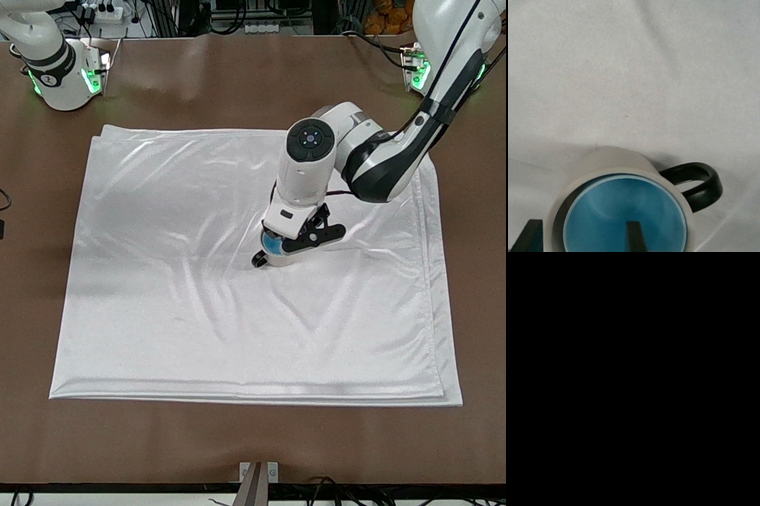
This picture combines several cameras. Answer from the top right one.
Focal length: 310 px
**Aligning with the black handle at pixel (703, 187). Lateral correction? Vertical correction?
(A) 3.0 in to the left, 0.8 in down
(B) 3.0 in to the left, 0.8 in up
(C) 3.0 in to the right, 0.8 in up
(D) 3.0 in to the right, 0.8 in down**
C

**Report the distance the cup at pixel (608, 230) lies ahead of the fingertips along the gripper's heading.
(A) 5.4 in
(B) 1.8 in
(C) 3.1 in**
C

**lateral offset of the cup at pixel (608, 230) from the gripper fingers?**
0.6 in to the right

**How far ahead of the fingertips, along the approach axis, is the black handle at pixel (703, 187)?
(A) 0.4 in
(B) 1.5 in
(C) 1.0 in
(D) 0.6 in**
B

